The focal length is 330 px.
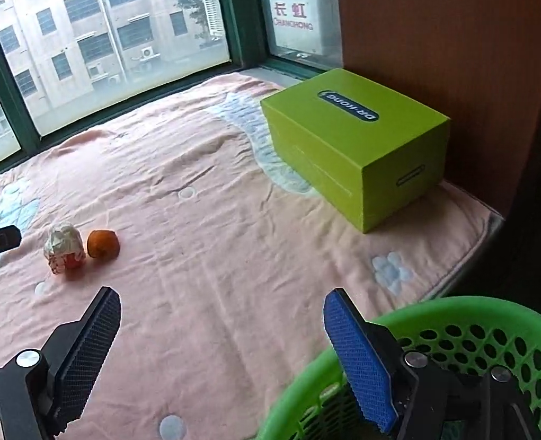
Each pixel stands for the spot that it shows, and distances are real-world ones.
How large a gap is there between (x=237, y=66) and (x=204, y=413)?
32.98 inches

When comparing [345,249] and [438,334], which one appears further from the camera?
[345,249]

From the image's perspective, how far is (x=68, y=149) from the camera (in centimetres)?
59.6

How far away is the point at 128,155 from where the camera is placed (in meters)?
0.535

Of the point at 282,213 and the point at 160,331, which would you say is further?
the point at 282,213

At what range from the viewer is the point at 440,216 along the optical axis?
13.11 inches

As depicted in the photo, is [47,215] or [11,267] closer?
[11,267]

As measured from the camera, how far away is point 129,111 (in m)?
0.709

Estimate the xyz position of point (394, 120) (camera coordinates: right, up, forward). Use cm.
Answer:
(13.5, 10.4, 32.1)

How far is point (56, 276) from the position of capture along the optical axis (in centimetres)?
33.8

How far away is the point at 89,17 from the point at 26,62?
18.2cm

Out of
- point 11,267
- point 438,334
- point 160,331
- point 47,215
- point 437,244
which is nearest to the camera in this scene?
point 438,334

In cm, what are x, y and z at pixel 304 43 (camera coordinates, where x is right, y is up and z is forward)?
(13.1, 57.6, 96.7)

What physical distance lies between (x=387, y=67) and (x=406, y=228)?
8.32 inches

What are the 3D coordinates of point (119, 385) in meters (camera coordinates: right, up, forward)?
(-0.125, -0.147, 0.235)

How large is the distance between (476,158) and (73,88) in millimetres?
815

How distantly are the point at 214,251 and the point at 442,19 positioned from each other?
0.363 meters

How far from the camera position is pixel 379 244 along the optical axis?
1.067ft

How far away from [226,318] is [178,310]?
4.9cm

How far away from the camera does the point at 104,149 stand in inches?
22.39

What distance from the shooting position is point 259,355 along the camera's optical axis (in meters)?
0.252

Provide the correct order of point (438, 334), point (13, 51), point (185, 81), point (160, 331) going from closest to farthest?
point (438, 334) < point (160, 331) < point (13, 51) < point (185, 81)

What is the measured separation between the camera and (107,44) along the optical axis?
627 mm
